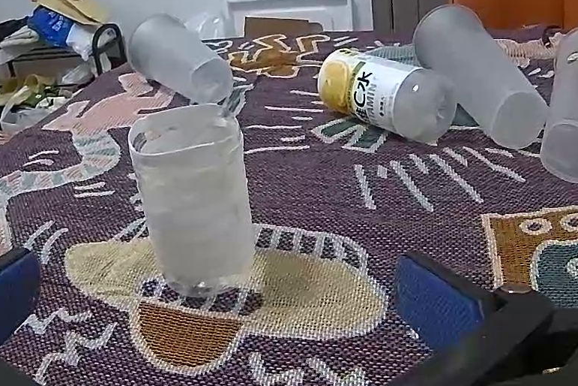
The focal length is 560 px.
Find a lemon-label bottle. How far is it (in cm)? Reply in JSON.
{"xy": [388, 91], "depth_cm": 45.4}
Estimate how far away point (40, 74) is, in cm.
229.6
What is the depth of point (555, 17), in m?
0.882
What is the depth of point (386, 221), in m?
0.371
